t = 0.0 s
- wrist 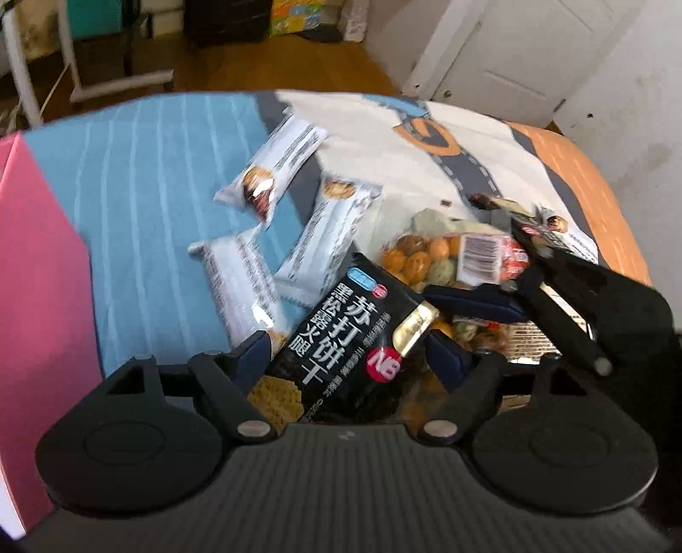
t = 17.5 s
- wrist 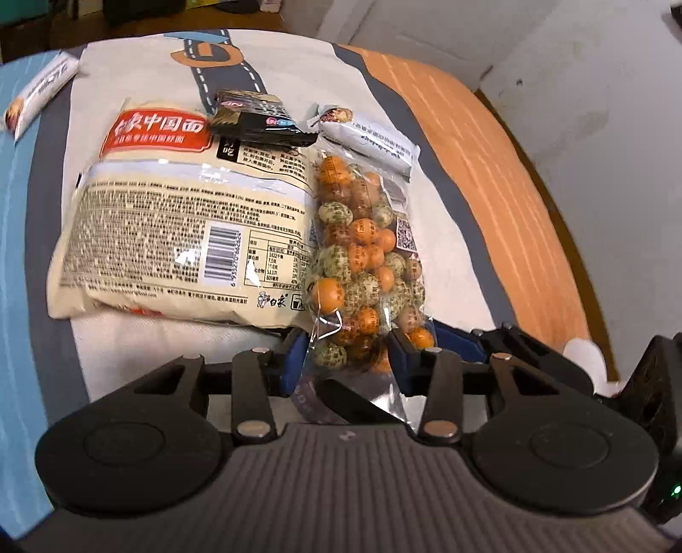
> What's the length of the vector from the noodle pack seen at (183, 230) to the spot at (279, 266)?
I'd say 50 mm.
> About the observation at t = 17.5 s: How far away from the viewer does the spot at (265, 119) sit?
Somewhere near 166 mm.
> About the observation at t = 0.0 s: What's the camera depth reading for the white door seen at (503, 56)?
980 mm, roughly.
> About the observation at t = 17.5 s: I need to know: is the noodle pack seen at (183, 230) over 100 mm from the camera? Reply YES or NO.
YES
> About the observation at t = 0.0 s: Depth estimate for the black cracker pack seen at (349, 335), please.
The black cracker pack seen at (349, 335) sits about 154 mm away.
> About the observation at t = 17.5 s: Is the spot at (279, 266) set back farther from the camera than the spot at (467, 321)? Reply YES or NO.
NO
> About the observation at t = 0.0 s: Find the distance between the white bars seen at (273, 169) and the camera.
Maybe 212 mm.
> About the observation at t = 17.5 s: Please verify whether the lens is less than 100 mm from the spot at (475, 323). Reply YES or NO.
NO
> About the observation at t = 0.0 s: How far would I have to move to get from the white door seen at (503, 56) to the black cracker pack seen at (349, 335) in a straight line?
roughly 1376 mm
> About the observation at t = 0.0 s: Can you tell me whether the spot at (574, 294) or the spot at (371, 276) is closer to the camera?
The spot at (574, 294) is closer.
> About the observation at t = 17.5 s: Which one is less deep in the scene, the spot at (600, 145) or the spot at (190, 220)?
The spot at (190, 220), by the look of it.
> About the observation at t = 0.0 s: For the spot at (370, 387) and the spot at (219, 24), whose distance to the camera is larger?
The spot at (219, 24), it's more distant.
